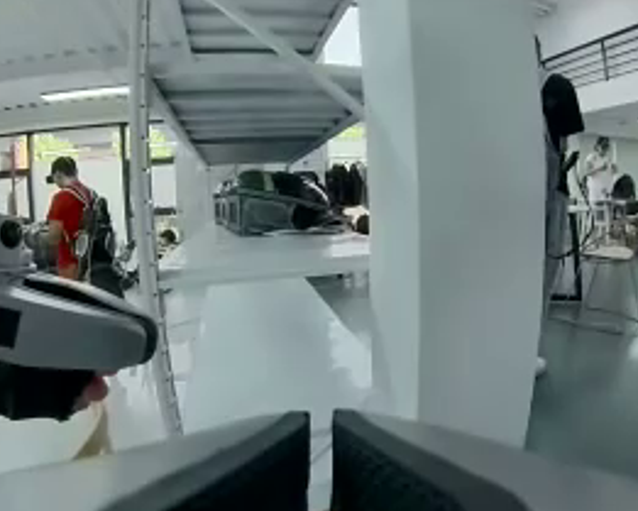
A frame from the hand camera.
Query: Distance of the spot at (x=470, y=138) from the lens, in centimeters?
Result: 51.7 centimeters
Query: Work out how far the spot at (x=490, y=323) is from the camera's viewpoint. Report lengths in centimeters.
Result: 57.2 centimeters
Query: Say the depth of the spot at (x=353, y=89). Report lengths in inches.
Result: 30.6 inches
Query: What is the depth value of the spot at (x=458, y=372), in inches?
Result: 22.5 inches
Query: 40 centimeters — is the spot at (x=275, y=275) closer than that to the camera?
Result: No
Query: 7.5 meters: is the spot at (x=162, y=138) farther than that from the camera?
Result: No
